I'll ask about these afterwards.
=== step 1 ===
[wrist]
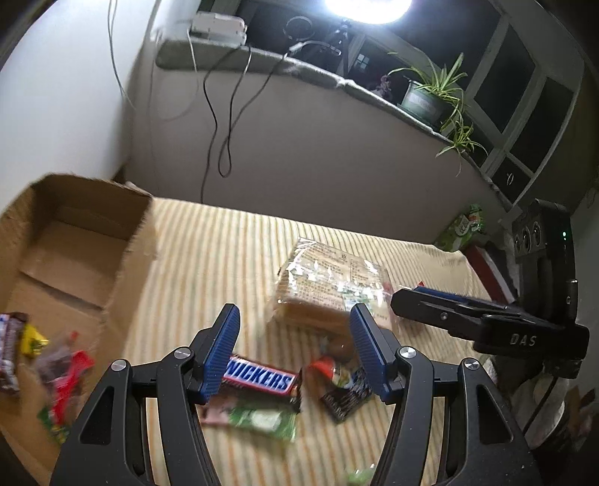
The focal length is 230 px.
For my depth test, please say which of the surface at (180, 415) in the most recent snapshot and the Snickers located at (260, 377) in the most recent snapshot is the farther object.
the Snickers located at (260, 377) in the most recent snapshot
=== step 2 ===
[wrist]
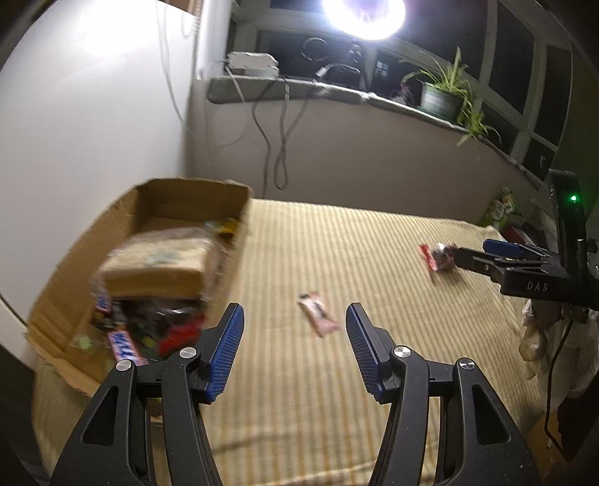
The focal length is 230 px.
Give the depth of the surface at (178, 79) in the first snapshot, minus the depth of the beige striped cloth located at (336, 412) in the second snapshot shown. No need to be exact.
211 mm
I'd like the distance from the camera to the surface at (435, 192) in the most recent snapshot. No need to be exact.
712 mm
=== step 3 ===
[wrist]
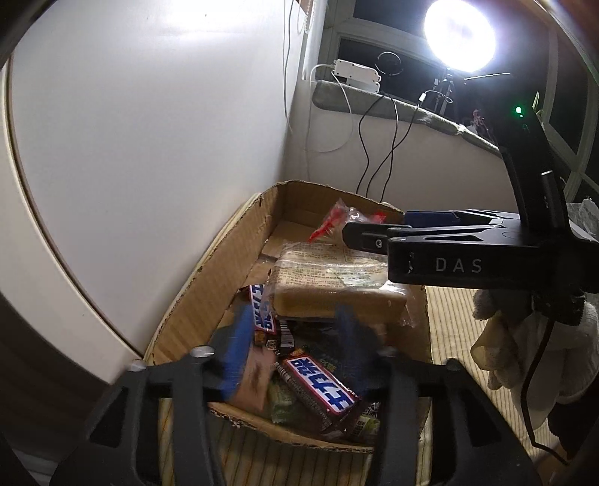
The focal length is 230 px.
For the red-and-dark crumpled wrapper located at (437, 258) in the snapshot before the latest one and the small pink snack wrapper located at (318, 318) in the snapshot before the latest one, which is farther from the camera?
the red-and-dark crumpled wrapper
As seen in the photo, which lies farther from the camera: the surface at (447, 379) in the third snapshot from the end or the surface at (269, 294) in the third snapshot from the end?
the surface at (269, 294) in the third snapshot from the end
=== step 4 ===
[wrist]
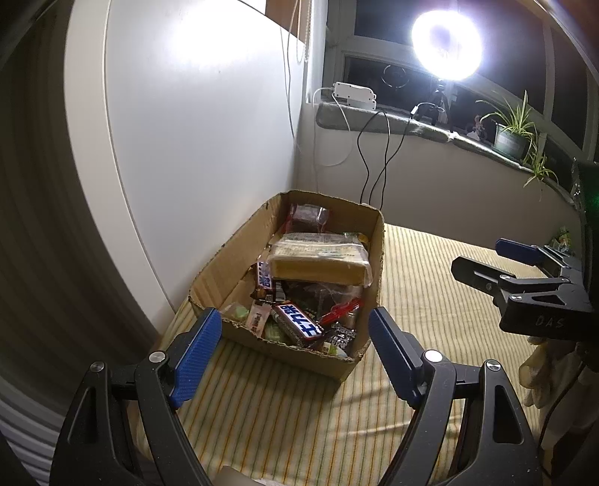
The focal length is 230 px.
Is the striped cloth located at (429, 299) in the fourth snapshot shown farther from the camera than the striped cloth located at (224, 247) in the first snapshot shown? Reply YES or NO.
YES
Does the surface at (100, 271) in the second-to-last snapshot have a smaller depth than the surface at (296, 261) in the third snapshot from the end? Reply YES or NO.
YES
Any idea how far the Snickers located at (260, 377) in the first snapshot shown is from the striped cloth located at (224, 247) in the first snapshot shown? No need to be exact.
139 mm
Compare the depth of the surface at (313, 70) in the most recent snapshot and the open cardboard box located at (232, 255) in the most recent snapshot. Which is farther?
the surface at (313, 70) in the most recent snapshot
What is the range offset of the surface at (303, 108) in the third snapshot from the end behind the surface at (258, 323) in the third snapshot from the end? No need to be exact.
325 mm
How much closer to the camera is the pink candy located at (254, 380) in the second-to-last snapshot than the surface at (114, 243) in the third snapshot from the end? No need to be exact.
72 mm
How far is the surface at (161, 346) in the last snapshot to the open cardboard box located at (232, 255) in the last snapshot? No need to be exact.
141 mm
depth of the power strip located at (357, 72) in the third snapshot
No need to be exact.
499 mm
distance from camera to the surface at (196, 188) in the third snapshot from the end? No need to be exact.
276 mm
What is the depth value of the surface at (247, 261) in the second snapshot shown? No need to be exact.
267 mm
